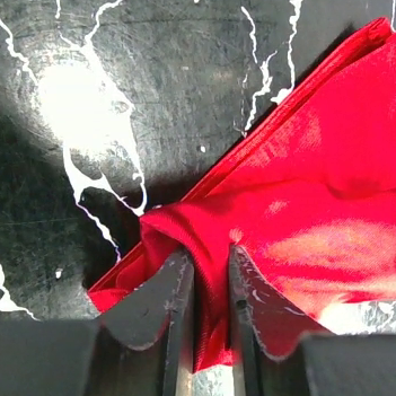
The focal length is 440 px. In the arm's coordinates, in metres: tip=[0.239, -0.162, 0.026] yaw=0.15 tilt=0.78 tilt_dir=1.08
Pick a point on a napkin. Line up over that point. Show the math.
Napkin: at (354, 182)
Where the gripper would land: (188, 236)
Offset right in the picture ≈ 0.078 m
Offset up in the picture ≈ 0.015 m
Picture right, in the arm's axes = (cos(yaw), sin(yaw)) = (cos(0.15), sin(0.15)) = (0.989, 0.149)
Picture up, in the arm's axes = (-sin(yaw), cos(yaw)) = (-0.149, 0.989)
Move = offset right × picture right + offset up × picture up = 0.078 × (0.989, 0.149) + 0.015 × (-0.149, 0.989) = (0.075, 0.026) m
New position = tip + move = (0.239, -0.162) + (0.075, 0.026) = (0.314, -0.136) m
Distance to move = √(0.075² + 0.026²) = 0.079 m
Lined up to begin with (within 0.02 m)? 0.079 ≥ 0.02, so no
